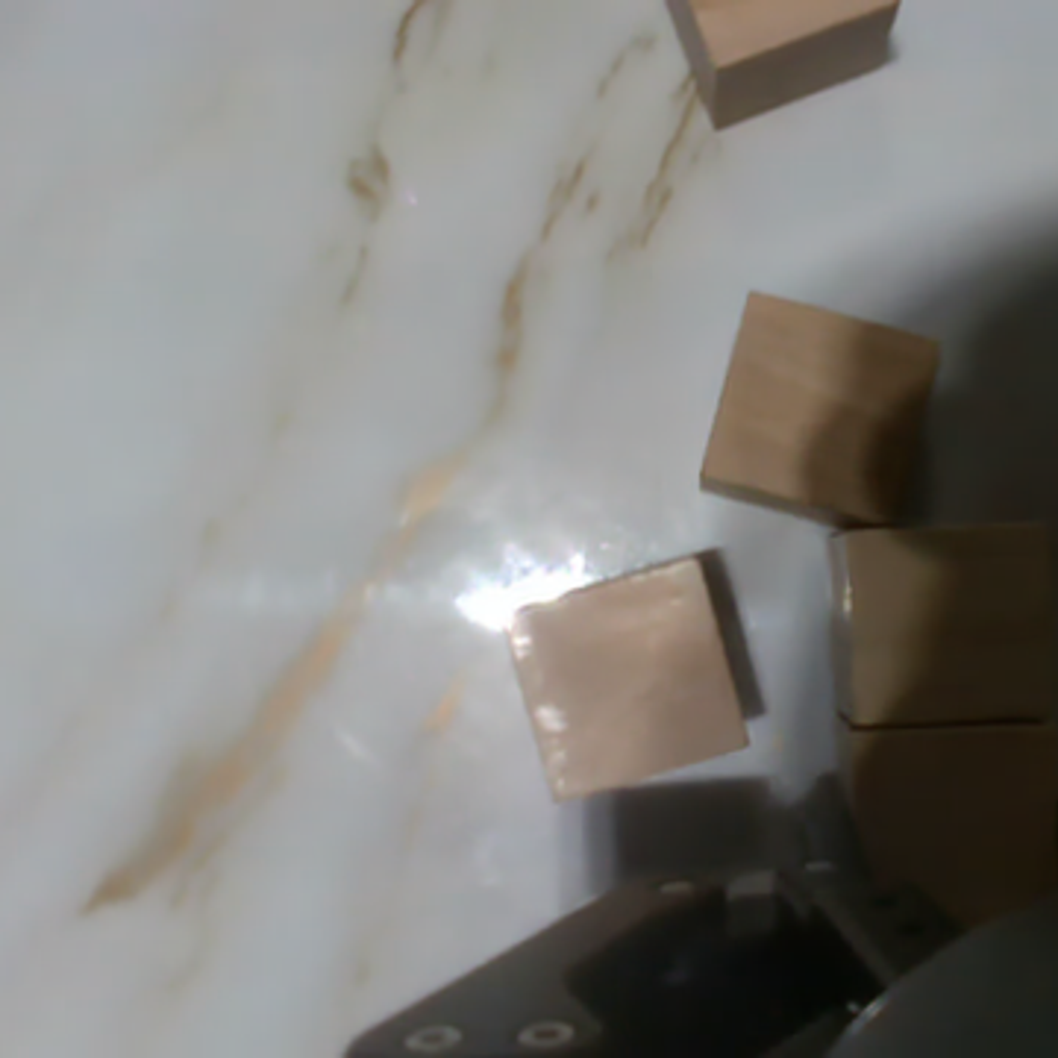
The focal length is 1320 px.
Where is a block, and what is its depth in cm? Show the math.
Pixel: (812, 442)
Edge pixels: (794, 513), (847, 317)
Apparent span = √((847 - 794)² + (513 - 317)²) = 203 px
Real span ≈ 3.0 cm
Distance = focal length × real span / apparent span = 1320 × 3.0 / 203 = 19.5 cm
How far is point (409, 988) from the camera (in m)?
0.223
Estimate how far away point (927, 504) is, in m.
0.226
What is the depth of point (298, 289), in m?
0.225
